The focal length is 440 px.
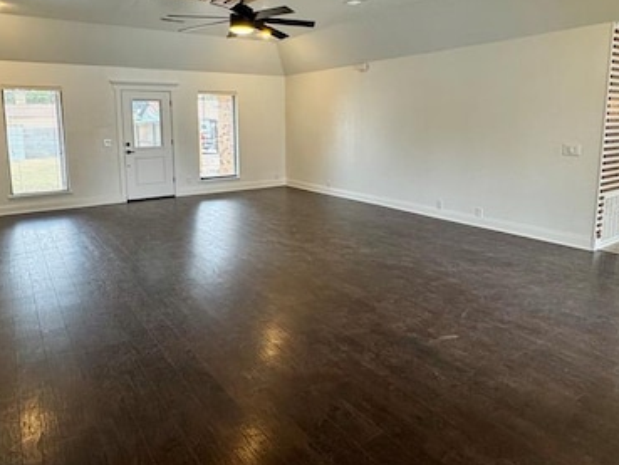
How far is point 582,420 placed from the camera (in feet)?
7.95

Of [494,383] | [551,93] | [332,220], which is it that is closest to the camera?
[494,383]

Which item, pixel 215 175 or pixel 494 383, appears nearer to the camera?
pixel 494 383

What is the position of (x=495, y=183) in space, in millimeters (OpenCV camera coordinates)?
(2425, -693, 5960)

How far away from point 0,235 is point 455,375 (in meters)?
5.54

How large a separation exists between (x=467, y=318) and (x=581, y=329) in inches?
29.4

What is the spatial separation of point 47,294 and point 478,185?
208 inches

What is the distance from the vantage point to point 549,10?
4719mm

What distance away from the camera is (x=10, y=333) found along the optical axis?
10.1ft

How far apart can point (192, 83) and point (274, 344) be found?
637 centimetres

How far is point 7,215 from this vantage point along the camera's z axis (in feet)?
21.2

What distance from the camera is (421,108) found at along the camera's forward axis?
663 cm

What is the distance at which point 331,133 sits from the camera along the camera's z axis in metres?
8.32

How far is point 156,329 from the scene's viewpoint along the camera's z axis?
3.19 metres

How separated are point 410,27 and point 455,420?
5194 mm

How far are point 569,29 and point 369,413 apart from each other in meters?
4.79

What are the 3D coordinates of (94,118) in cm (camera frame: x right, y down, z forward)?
(-364, -196, 704)

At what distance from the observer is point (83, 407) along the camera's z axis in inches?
92.9

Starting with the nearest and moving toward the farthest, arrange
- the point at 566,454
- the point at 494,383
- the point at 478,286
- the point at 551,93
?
the point at 566,454, the point at 494,383, the point at 478,286, the point at 551,93

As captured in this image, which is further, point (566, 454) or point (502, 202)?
point (502, 202)

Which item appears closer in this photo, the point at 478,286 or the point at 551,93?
the point at 478,286

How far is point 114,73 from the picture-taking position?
7.02m

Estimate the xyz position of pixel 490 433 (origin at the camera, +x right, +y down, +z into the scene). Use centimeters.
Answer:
(85, 93, 230)
